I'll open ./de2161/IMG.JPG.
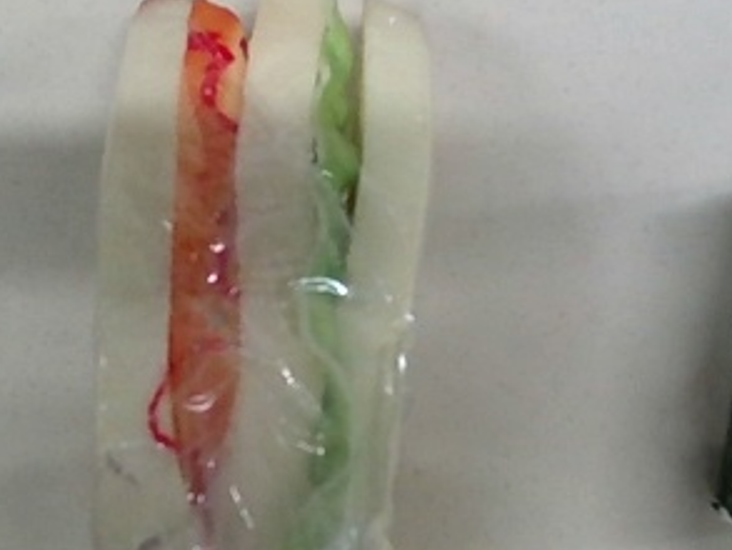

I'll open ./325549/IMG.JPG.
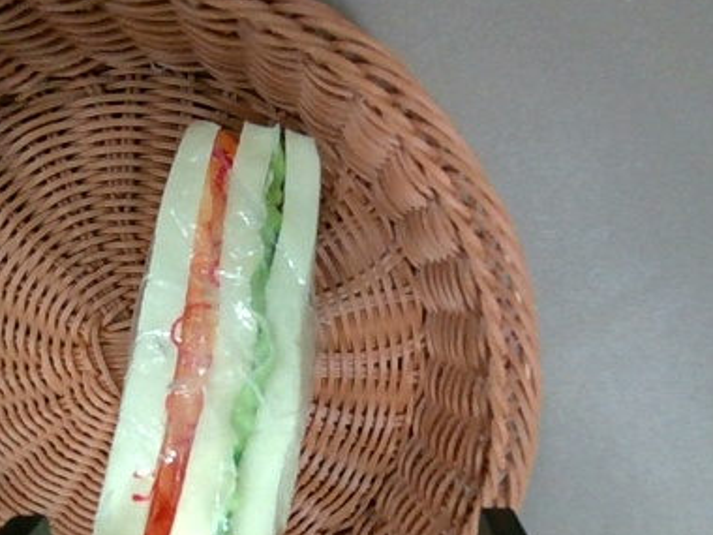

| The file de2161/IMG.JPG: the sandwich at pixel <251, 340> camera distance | 5.2 inches |
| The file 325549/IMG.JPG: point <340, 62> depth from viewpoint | 8.6 inches |
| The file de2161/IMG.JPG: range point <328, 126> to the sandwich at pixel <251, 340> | 1.6 inches |
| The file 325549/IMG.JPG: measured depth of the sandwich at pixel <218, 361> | 7.9 inches |
